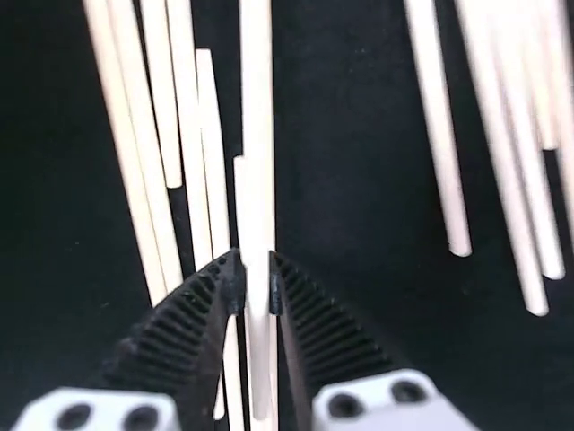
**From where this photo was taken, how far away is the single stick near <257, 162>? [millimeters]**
The single stick near <257, 162> sits about 119mm away.

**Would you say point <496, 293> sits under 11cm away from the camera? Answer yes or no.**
No

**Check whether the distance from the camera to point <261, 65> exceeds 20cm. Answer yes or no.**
No

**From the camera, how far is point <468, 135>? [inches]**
Roughly 4.9in from the viewpoint.

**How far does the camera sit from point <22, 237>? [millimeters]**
Point <22, 237> sits about 130mm away.

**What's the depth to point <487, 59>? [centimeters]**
Close to 11.5cm.

